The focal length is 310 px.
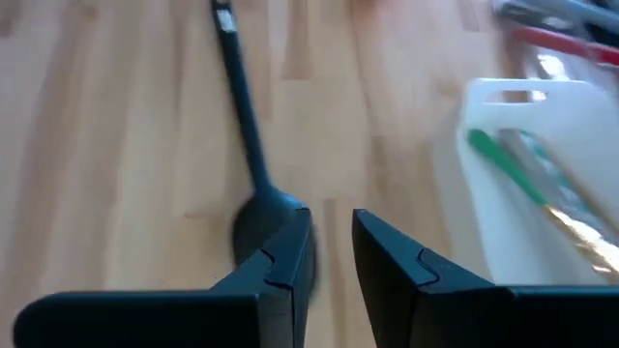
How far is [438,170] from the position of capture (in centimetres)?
29.9

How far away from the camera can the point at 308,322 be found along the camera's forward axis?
0.823 ft

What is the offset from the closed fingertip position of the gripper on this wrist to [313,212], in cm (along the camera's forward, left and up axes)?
(17.3, 0.5, -1.8)

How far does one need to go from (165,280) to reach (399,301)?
0.751ft

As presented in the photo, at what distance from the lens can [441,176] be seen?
293mm

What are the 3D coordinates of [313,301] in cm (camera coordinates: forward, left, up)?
(25.7, -0.5, -10.6)

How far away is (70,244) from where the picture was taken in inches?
9.70

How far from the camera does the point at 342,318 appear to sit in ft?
0.837

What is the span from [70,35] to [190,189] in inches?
8.11

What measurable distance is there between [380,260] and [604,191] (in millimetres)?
302

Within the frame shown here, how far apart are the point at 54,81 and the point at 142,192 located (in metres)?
0.142

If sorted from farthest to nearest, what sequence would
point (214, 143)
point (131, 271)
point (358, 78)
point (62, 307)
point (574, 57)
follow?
point (574, 57) → point (358, 78) → point (214, 143) → point (131, 271) → point (62, 307)

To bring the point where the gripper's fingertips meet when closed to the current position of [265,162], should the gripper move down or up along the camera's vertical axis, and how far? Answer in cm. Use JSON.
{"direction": "up", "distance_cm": 2.6}

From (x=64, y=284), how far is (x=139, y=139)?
12.8 cm

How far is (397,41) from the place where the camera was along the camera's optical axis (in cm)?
36.6

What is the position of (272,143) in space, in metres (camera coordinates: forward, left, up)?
(0.300, 0.034, 0.027)

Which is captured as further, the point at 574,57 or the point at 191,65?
the point at 574,57

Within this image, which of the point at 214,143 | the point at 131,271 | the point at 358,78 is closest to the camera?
the point at 131,271

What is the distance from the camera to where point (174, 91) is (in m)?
0.305

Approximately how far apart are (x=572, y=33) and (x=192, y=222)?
18.22 inches

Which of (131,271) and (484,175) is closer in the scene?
(131,271)

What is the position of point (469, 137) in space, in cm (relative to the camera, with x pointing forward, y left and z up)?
(32.1, -16.5, 3.5)

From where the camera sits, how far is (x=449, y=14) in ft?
1.290

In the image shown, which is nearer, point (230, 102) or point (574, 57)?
point (230, 102)

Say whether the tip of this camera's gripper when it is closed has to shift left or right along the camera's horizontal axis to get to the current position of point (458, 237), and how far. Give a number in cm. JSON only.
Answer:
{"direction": "right", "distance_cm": 11.8}

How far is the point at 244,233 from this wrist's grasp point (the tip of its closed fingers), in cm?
15.2

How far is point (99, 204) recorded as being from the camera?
0.260 meters
